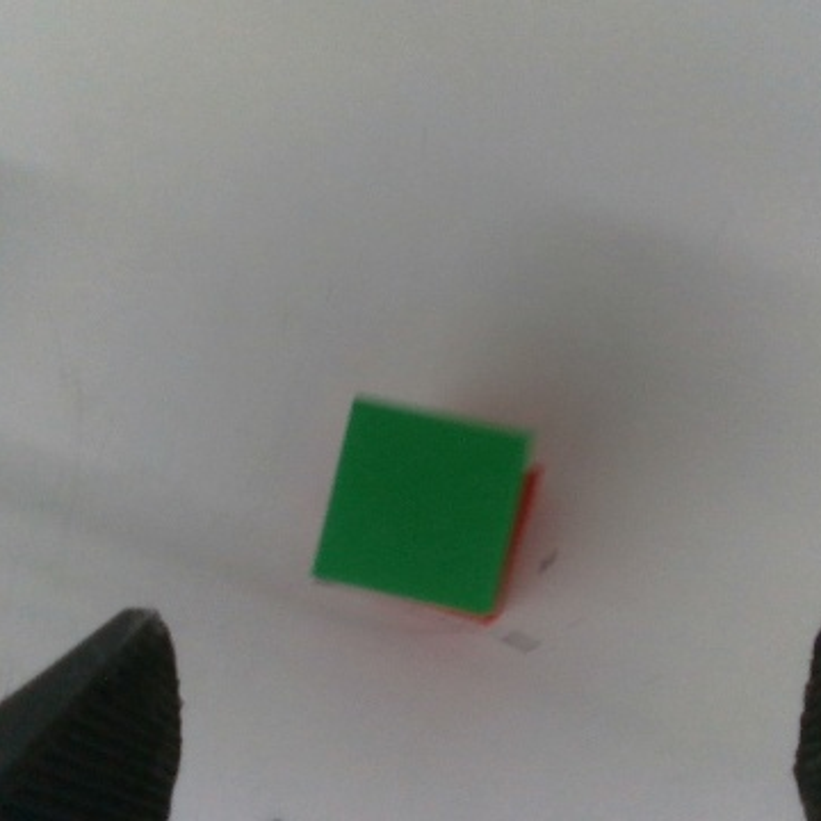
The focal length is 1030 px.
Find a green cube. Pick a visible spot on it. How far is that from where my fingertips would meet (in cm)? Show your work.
Where the fingertips would meet: pixel (484, 693), depth ≈ 11.9 cm
Green cube: pixel (418, 502), depth ≈ 25.7 cm
Ahead = object depth - fingertip depth = 25.7 - 11.9 = 13.8 cm
Right of the fingertips ≈ -0.8 cm
Down from the fingertips ≈ -1.0 cm
Total distance = sqrt(ahead^2 + right^2 + down^2) = sqrt(13.8^2 + (-0.8)^2 + (-1.0)^2) = 13.9 cm
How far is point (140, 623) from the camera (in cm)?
11.2
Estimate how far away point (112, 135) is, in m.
0.396
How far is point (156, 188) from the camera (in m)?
0.391
